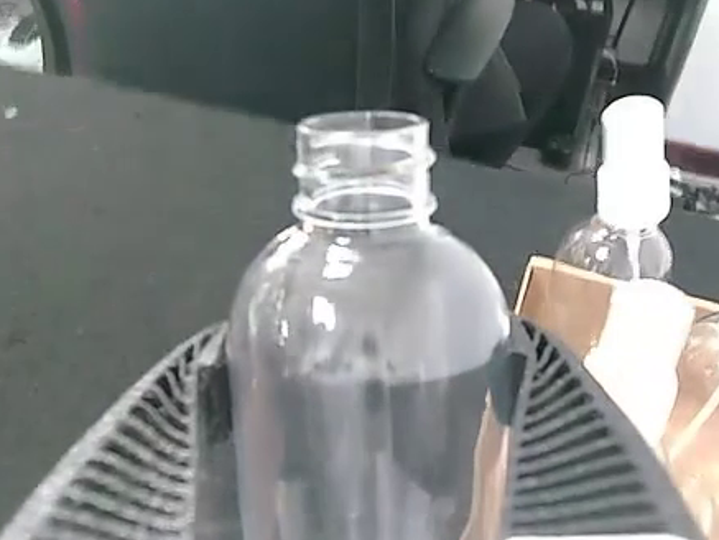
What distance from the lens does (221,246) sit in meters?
0.384

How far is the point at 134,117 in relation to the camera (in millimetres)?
464

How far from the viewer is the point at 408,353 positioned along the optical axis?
0.354 feet

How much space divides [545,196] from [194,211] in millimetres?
198

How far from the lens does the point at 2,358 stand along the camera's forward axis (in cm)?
32.9

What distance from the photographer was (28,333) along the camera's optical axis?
339 mm

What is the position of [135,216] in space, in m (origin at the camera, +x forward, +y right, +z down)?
(0.397, -0.119, -0.028)

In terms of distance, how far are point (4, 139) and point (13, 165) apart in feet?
0.099

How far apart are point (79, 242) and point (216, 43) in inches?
14.52

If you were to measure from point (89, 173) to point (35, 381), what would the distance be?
144 millimetres

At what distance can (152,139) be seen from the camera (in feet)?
1.471

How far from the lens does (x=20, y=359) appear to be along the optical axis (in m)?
0.329

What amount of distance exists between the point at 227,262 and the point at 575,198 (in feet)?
0.670

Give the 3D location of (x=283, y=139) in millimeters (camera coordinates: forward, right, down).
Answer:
(454, -46, -80)

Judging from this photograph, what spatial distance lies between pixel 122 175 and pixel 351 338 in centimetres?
34.7

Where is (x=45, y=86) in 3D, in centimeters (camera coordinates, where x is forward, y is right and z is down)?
(48.6, -20.6, -12.0)

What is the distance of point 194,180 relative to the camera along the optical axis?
0.421 m

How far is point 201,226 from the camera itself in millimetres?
393
